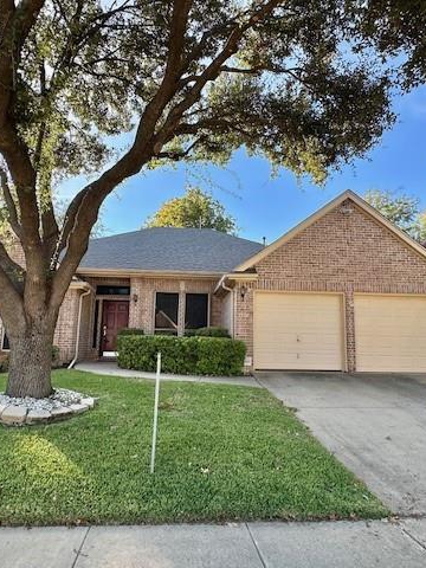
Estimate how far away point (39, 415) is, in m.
5.75
